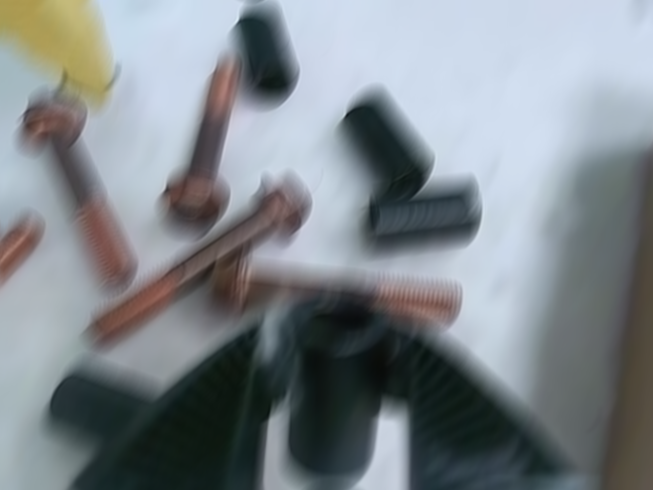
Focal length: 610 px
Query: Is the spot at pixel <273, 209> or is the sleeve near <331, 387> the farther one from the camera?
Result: The spot at pixel <273, 209>
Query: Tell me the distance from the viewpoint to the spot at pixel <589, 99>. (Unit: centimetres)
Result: 24.3 centimeters
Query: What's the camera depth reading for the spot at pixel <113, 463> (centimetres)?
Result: 9.0 centimeters
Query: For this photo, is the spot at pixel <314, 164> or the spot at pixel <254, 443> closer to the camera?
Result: The spot at pixel <254, 443>
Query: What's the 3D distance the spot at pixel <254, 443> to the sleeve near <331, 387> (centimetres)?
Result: 1.9 centimeters
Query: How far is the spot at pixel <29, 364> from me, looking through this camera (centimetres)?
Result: 19.1 centimeters
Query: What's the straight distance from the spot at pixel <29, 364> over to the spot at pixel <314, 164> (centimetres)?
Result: 11.3 centimeters
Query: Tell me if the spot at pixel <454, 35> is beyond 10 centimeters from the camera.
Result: Yes
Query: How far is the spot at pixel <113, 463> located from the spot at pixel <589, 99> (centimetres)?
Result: 22.5 centimeters
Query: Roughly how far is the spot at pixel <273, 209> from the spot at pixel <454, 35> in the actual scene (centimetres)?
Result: 12.2 centimeters
